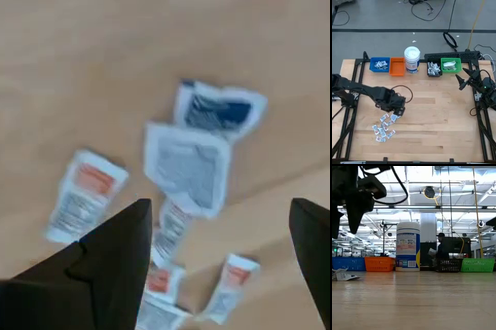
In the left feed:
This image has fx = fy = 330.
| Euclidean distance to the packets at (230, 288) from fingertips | 0.146 metres |
